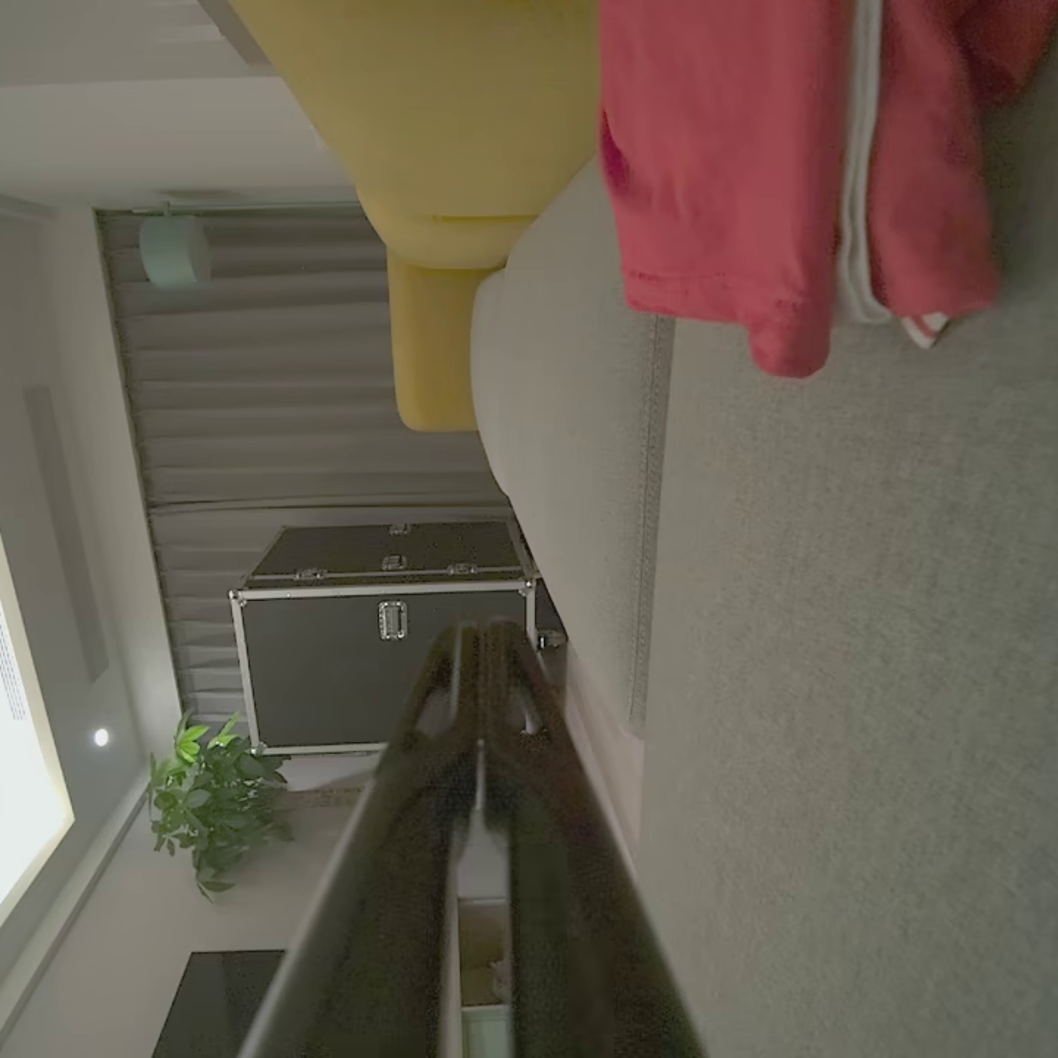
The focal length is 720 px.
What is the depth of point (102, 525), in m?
3.720
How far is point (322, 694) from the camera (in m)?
2.877
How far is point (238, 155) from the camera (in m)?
2.243
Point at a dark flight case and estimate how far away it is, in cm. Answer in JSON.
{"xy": [384, 631], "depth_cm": 280.3}
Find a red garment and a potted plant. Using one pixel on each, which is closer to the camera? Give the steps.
Red garment: pixel (782, 162), depth ≈ 15.2 cm
Potted plant: pixel (207, 801), depth ≈ 327.0 cm
Comparison: 15.2 < 327.0
Answer: red garment
